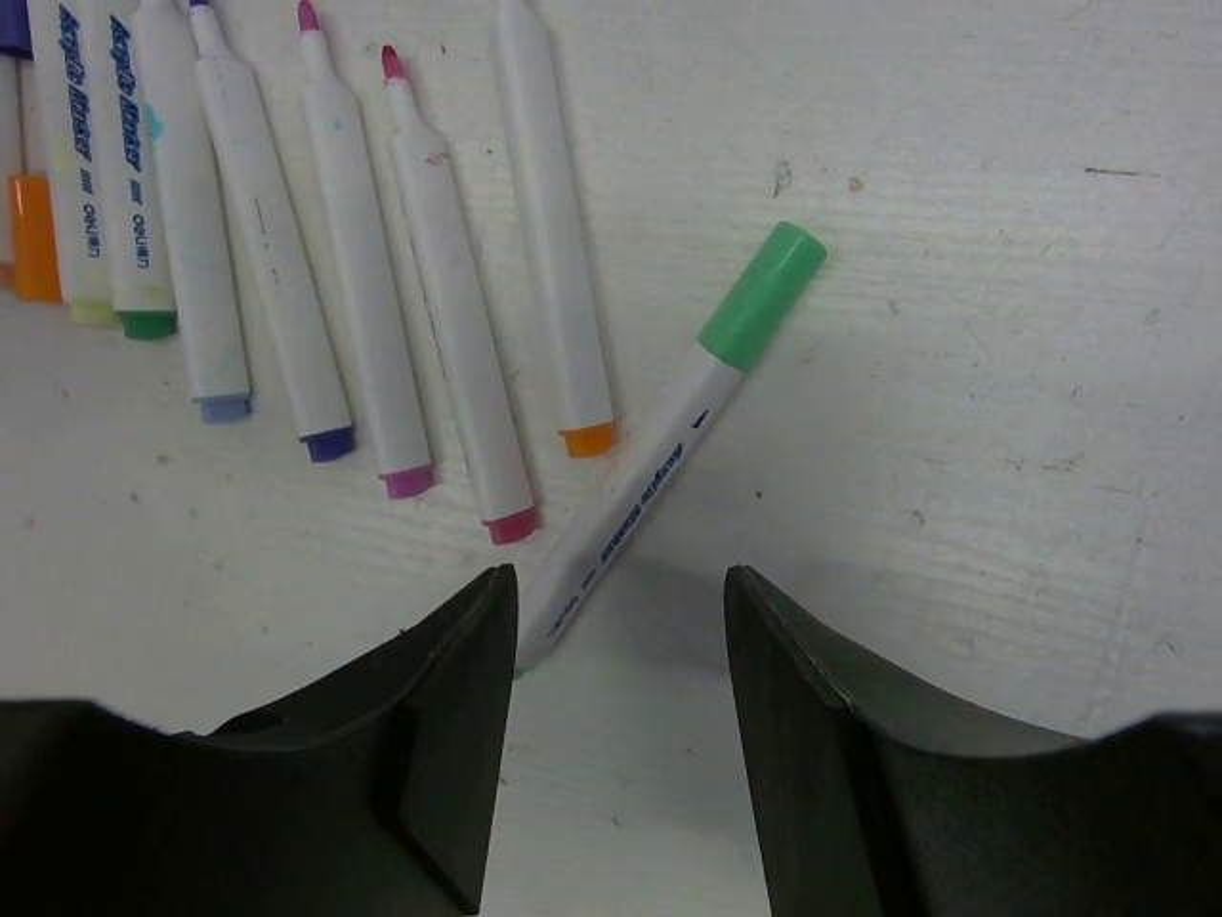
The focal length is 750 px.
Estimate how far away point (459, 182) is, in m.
0.169
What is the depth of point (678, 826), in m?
0.188
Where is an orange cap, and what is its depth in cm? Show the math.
Location: (592, 440)
Opposite edges: (567, 445), (616, 437)
Apparent size = √((616 - 567)² + (445 - 437)²) = 50 px
Actual size ≈ 1.1 cm
Distance = focal length · actual size / apparent size = 750 · 1.1 / 50 = 16.5 cm
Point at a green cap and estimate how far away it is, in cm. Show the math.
Location: (739, 329)
Opposite edges: (720, 360), (808, 235)
Apparent size = √((808 - 720)² + (360 - 235)²) = 153 px
Actual size ≈ 3.0 cm
Distance = focal length · actual size / apparent size = 750 · 3.0 / 153 = 14.7 cm
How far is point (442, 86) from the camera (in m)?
0.167
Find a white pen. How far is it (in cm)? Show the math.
Location: (422, 161)
Opposite edges: (392, 48), (515, 539)
Apparent size = √((515 - 392)² + (539 - 48)²) = 506 px
Actual size ≈ 11.2 cm
Distance = focal length · actual size / apparent size = 750 · 11.2 / 506 = 16.6 cm
